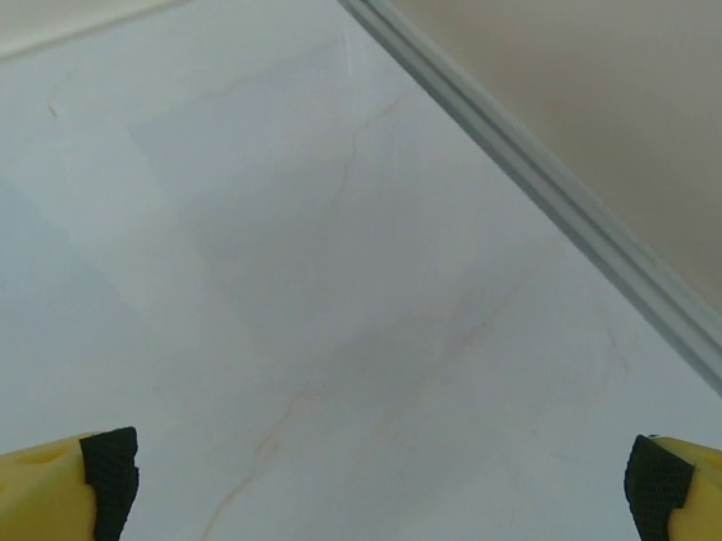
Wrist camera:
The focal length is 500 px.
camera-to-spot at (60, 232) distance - 12 inches.
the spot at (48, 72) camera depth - 16 inches.
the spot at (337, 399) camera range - 10 inches.
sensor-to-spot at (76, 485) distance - 3 inches.
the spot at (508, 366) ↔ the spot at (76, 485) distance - 8 inches.
